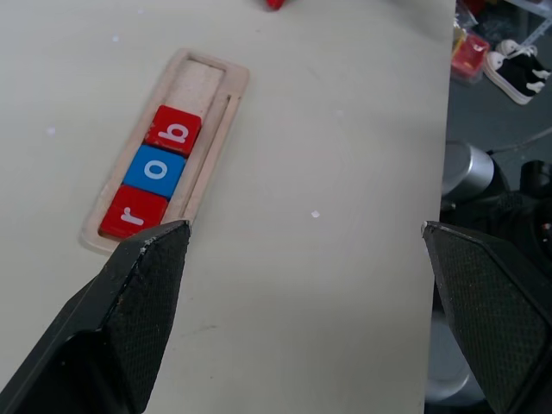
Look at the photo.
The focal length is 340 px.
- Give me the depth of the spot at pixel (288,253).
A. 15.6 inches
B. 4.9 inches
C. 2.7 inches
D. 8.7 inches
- D
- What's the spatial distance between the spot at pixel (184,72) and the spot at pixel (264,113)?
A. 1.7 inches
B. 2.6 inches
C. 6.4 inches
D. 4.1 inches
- B
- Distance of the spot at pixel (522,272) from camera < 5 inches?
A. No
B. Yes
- B
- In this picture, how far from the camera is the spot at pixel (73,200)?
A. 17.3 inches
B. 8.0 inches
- B
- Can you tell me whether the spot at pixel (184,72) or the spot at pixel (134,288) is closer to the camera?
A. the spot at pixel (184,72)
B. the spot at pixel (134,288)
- B
